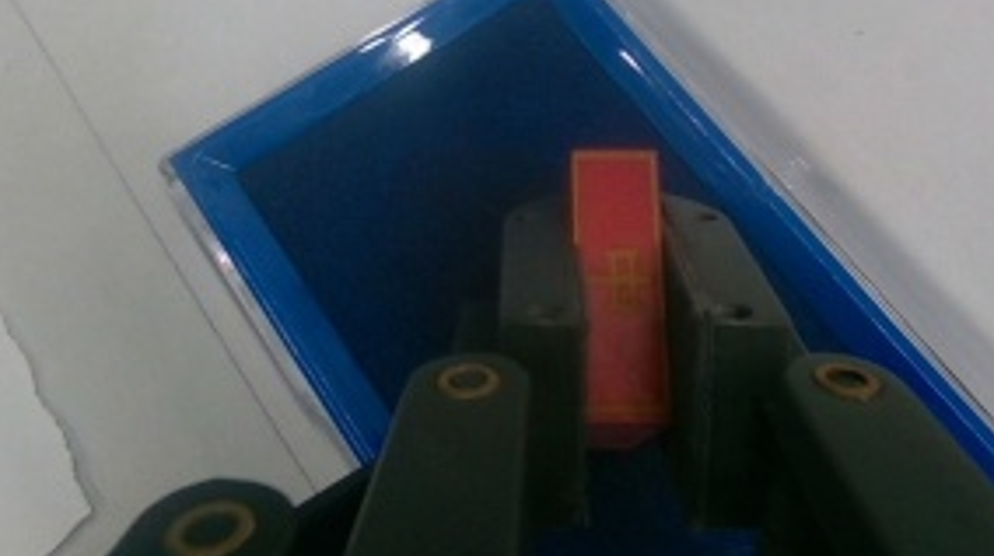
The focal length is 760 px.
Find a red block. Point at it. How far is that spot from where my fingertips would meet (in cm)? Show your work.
Where the fingertips would meet: at (601, 263), depth ≈ 11.2 cm
Red block: at (617, 187), depth ≈ 9.7 cm
Forward = object depth − fingertip depth = 9.7 − 11.2 = -1.5 cm
Right of the fingertips ≈ 0.1 cm
Down from the fingertips ≈ -1.1 cm
Total distance = √(forward² + right² + down²) = √((-1.5)² + 0.1² + (-1.1)²) = 1.9 cm
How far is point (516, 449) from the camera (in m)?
0.062
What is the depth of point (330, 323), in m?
0.123
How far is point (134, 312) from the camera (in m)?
0.139
